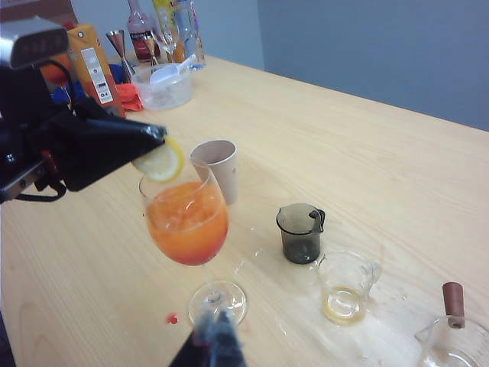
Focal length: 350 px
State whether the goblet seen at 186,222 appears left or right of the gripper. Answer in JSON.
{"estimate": "left"}

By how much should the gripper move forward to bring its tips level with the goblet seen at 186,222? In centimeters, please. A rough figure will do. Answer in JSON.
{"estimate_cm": 18}

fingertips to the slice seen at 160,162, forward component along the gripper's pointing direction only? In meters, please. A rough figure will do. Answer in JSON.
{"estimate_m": 0.21}

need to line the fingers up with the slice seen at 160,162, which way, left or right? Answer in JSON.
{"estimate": "left"}

